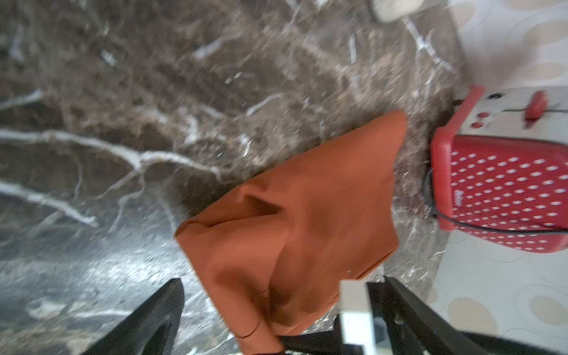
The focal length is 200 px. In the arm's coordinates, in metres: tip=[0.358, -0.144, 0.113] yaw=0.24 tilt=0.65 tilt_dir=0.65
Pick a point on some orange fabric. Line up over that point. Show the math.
Orange fabric: pixel (298, 231)
Where the gripper would land: (229, 231)
Gap right in the picture ≈ 0.082 m
Gap up in the picture ≈ -0.032 m
Picture right, in the arm's axes = (cos(yaw), sin(yaw)) = (cos(0.24), sin(0.24)) = (0.971, 0.238)
Picture up, in the arm's axes = (-sin(yaw), cos(yaw)) = (-0.238, 0.971)
Move = gap right × picture right + gap up × picture up = 0.082 × (0.971, 0.238) + (-0.032) × (-0.238, 0.971) = (0.087, -0.012) m
Goal = tip + move = (0.358, -0.144) + (0.087, -0.012) = (0.445, -0.156) m
Length of the move = √(0.087² + (-0.012)²) = 0.088 m
Lined up before the move (within 0.02 m)? 0.088 ≥ 0.02, so no
